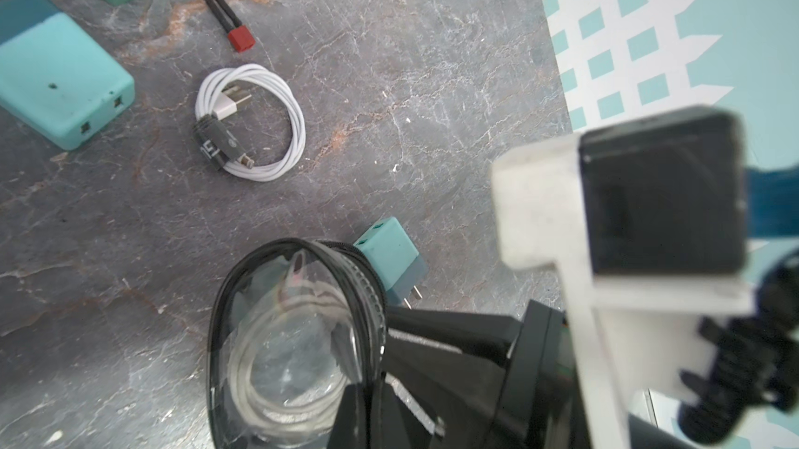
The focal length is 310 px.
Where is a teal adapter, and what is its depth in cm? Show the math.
Position in the image: (23, 51)
Edge pixels: (0, 104), (75, 22)
Size in the image = sqrt((75 - 0)**2 + (104 - 22)**2) = 111 px
True size ~ 4.2 cm
Depth = focal length * true size / size in the image = 310 * 4.2 / 111 = 11.7 cm
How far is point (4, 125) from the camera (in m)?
0.135
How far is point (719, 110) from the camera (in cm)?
5.7
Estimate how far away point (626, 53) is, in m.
0.448
